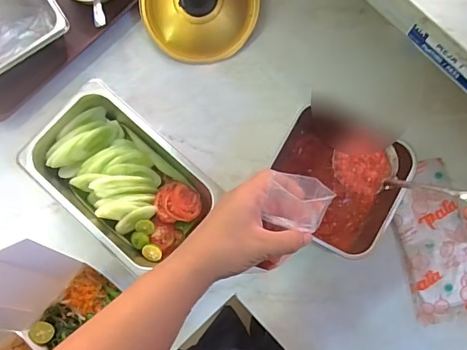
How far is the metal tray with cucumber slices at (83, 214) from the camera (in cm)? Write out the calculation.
Opposite edges: (77, 91), (206, 213)
Real span ≈ 24.6 cm
Span in the image = sqrt((206 - 77)^2 + (213 - 91)^2) = 178 px
Focal length ≈ 430 px
Distance = focal length * real span / span in the image = 430 * 24.6 / 178 = 59.4 cm
